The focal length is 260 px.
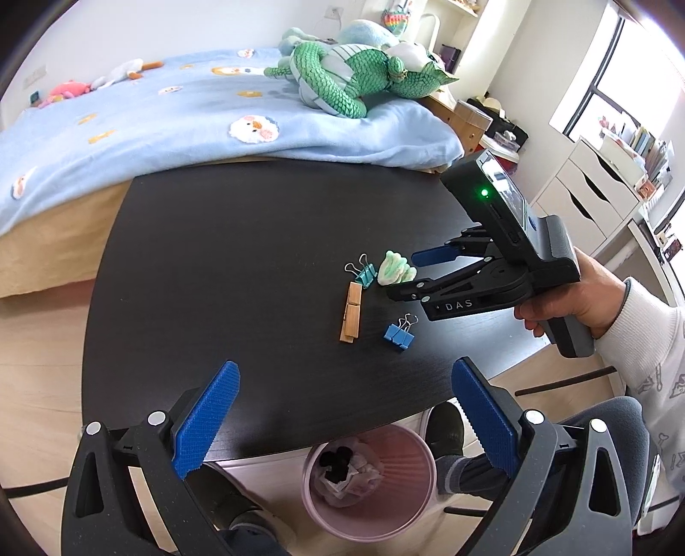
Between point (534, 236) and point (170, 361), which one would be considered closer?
point (534, 236)

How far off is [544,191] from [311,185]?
3.218 feet

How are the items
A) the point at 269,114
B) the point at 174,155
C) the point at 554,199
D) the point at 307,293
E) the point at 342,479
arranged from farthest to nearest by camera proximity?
the point at 554,199, the point at 342,479, the point at 269,114, the point at 174,155, the point at 307,293

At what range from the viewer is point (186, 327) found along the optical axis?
0.204m

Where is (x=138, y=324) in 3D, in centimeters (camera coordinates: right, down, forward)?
(-19.4, 3.2, 18.9)

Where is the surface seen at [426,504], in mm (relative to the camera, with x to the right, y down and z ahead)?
(126, 335, 296)

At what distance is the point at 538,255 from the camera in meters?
0.135

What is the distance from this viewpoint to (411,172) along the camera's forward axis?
460mm

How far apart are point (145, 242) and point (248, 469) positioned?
0.478 meters

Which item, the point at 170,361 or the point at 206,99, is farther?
the point at 206,99

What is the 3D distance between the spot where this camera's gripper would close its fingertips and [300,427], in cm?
9.8

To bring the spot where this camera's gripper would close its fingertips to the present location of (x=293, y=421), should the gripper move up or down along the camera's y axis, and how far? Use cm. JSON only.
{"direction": "down", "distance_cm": 6.9}

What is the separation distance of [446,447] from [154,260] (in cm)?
62.9

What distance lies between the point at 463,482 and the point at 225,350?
47.6cm

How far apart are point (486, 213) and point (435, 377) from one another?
16.3 cm

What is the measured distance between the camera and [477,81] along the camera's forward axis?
1.129 meters

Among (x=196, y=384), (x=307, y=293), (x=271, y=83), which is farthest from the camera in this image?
(x=271, y=83)

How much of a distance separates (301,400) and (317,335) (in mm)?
61

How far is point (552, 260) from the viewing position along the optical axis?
5.12 inches

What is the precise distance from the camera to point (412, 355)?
0.246m

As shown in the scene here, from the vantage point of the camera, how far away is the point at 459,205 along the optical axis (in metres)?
0.438

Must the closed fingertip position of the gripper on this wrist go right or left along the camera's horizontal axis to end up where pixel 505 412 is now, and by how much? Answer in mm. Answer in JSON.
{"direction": "right", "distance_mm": 53}

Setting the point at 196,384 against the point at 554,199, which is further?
the point at 554,199

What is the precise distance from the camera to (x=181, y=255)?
9.50 inches

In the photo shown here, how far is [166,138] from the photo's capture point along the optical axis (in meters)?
0.297

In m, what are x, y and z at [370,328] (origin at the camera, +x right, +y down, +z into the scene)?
(0.024, 0.037, 0.251)

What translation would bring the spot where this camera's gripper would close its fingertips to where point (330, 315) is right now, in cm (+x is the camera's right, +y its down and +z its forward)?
(-1.4, -1.1, 11.9)
